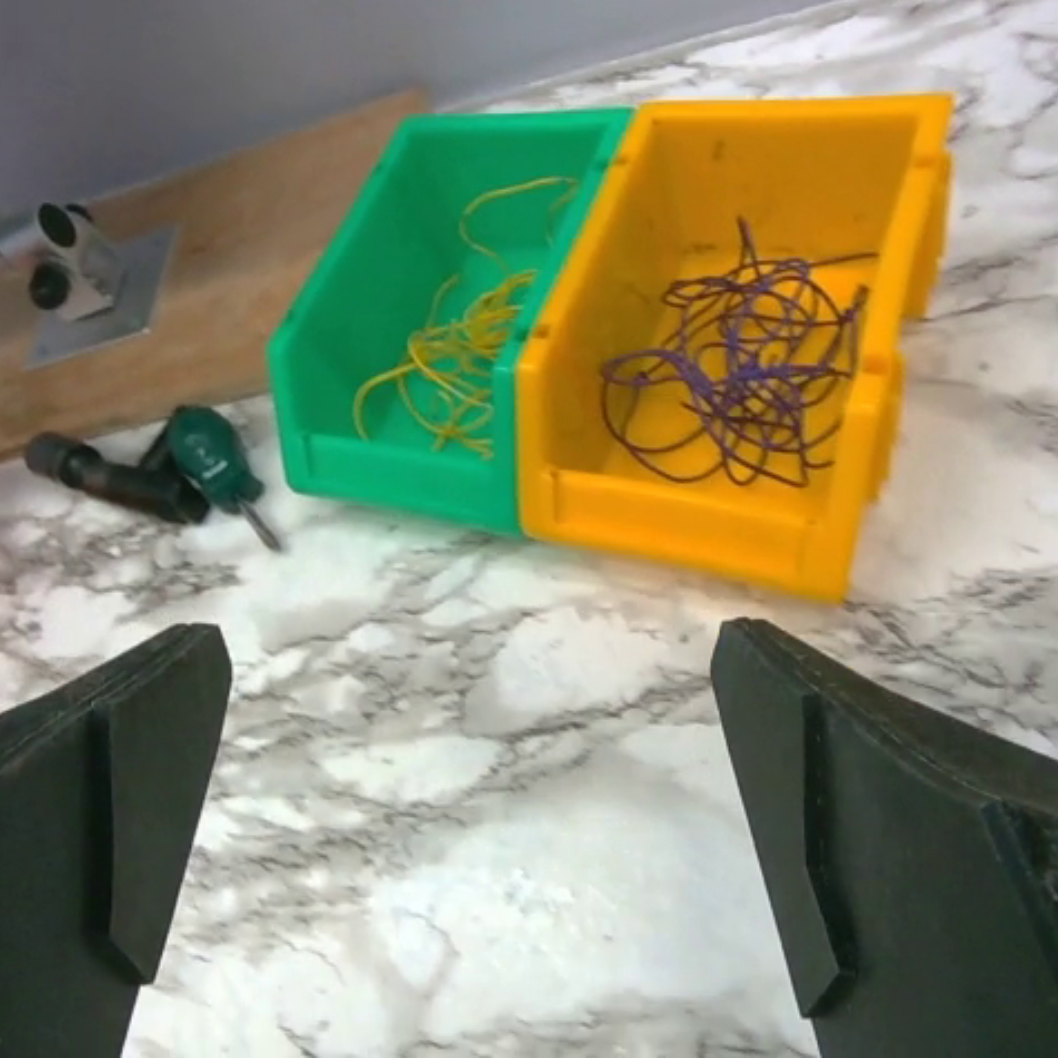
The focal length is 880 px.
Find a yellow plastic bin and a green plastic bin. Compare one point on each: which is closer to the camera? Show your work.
Yellow plastic bin: pixel (831, 179), depth ≈ 34.2 cm
Green plastic bin: pixel (366, 299), depth ≈ 40.4 cm
Compare the depths: 34.2 < 40.4
Closer: yellow plastic bin
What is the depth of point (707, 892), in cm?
27.9
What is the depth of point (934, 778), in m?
0.079
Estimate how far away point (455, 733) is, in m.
0.338
